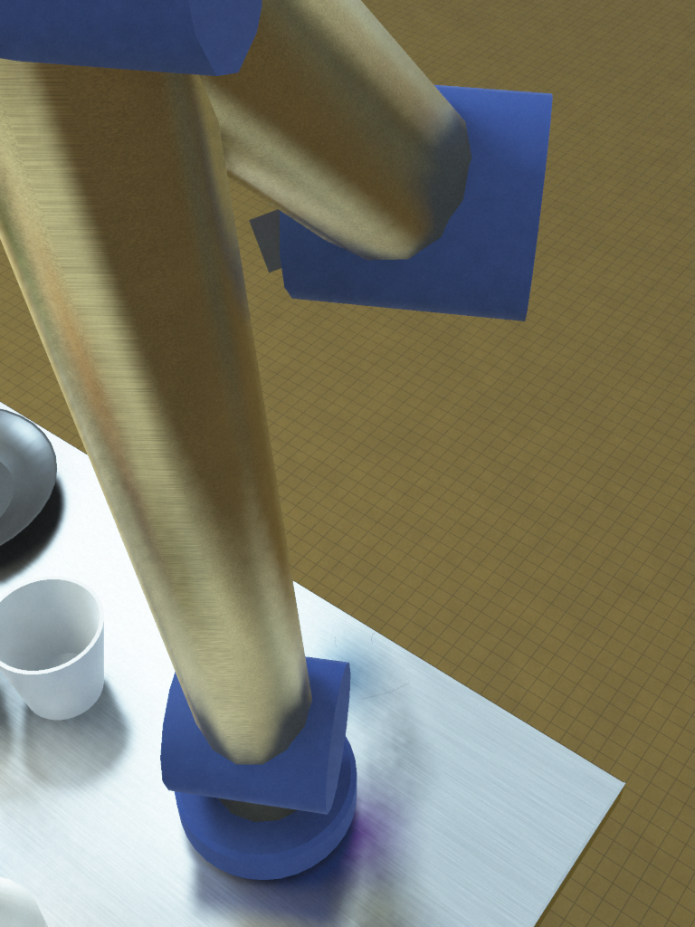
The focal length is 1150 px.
Query: Which is the closer of the two, the cup at (51, 639) or the spot at (448, 224)? Reply in plain English.
Result: It's the spot at (448, 224).
Query: Tell me the distance between the cup at (51, 639) and the spot at (611, 487). Report lengths in m. Reply in plain English.
Result: Roughly 1.46 m in a straight line.
Query: From where the camera sits, does the spot at (60, 430) lie nearer than the spot at (205, 839)? Yes or no?
Result: no
Query: How far away does the spot at (516, 685) sit from the point where this was shot? Report lengths in m. Reply in plain English.
Result: 1.87 m or so.
